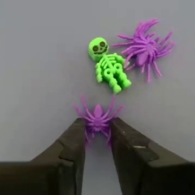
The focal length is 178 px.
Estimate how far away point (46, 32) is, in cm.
11.8
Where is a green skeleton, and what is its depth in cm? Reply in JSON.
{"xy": [109, 64], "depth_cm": 10.2}
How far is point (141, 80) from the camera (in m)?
0.109
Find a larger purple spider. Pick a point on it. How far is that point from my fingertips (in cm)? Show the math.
Where the fingertips would meet: pixel (100, 127), depth ~ 10.9 cm
Larger purple spider: pixel (145, 48), depth ~ 10.3 cm
Ahead = object depth - fingertip depth = 10.3 - 10.9 = -0.6 cm
Right of the fingertips ~ 2.6 cm
Down from the fingertips ~ -4.7 cm
Distance = sqrt(ahead**2 + right**2 + down**2) = sqrt((-0.6)**2 + 2.6**2 + (-4.7)**2) = 5.4 cm
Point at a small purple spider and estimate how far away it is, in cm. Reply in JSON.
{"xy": [98, 115], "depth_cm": 10.7}
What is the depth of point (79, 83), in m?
0.113
